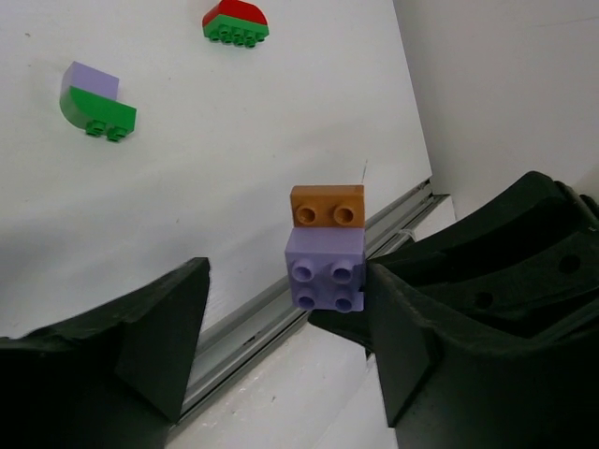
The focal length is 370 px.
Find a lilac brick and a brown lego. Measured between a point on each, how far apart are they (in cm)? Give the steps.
Lilac brick: pixel (325, 257), depth ≈ 14.9 cm
Brown lego: pixel (319, 206), depth ≈ 15.8 cm
Offset across the image ≈ 2.1 cm
Depth offset = 15.8 - 14.9 = 0.9 cm
Distance = √(offset across the image² + depth offset²) = √(2.1² + 0.9²) = 2.3 cm
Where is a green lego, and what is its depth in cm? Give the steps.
Location: (92, 112)
Opposite edges: (90, 134), (102, 97)
Apparent size = √((102 - 90)² + (134 - 97)²) = 39 px
Real size ≈ 3.1 cm
Depth = focal length × real size / apparent size = 370 × 3.1 / 39 = 29.4 cm
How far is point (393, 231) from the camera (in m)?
0.64
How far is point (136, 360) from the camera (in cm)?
8.4
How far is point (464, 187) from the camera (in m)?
0.75
